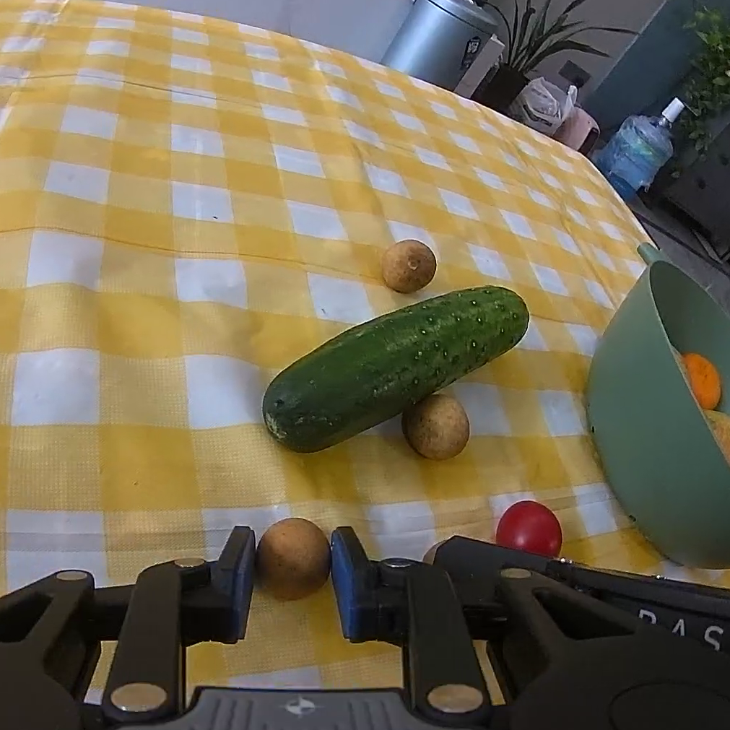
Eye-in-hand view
Q: Which way, left or right, should the cucumber be dragged across the image to reach the cherry tomato located at <531, 528>?
A: right
Q: if the fingers only open to 2in, is the cucumber too wide for them?
A: no
Q: Does sliding the cucumber across to the grey bin located at <442, 33> bring it closer to the camera or take it farther from the camera?
A: farther
